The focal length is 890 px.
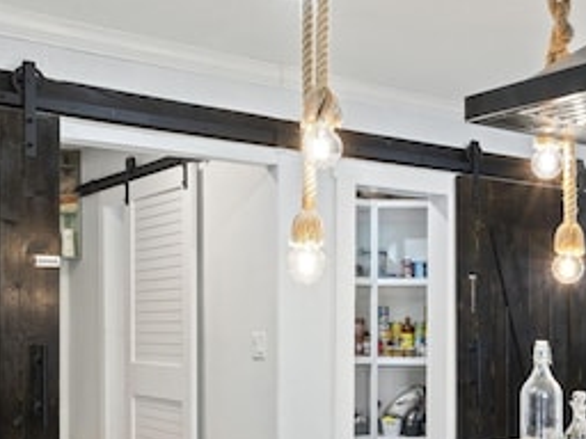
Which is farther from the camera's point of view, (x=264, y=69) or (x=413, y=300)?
(x=413, y=300)

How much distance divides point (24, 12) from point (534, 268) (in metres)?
2.90

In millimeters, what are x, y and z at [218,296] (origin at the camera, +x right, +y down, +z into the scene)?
(-387, 416, 4851)

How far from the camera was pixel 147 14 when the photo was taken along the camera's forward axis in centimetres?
360

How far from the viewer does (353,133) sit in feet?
14.7

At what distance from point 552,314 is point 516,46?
5.84 feet

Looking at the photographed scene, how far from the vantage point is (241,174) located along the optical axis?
4.66 m

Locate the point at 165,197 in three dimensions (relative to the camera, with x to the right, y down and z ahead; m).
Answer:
(-0.73, -0.11, 5.47)

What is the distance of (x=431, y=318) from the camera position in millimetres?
4795

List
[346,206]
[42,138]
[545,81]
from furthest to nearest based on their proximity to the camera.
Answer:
[346,206]
[42,138]
[545,81]

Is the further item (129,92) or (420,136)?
(420,136)

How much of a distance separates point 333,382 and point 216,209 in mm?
1192

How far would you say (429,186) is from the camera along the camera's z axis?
4.72 metres

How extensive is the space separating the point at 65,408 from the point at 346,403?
9.90 feet

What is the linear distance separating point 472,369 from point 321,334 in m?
0.93

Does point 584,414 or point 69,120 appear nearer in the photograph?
point 584,414

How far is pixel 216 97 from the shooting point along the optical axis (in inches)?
162

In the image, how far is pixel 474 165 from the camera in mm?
4836

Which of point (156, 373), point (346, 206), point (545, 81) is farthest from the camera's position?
point (156, 373)

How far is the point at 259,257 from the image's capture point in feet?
14.4

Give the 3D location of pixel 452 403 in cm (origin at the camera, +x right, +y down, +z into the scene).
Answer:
(84, 97, 461)

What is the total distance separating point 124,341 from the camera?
5.91 m

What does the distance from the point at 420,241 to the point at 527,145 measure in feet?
2.80
